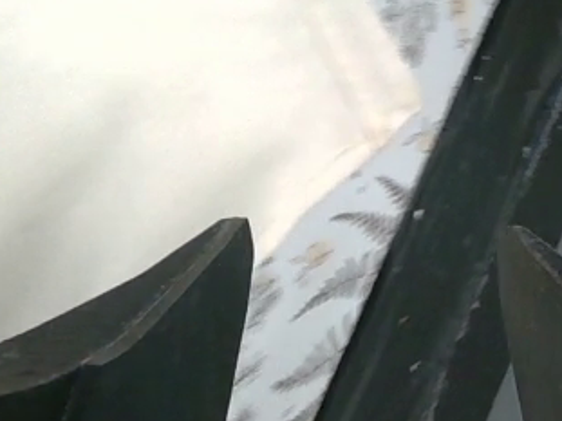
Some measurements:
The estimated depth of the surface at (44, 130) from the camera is 21.4 centimetres.
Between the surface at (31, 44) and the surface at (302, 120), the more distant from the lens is the surface at (302, 120).
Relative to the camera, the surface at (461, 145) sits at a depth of 32.7 centimetres.
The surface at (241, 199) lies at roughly 25.7 centimetres from the camera.
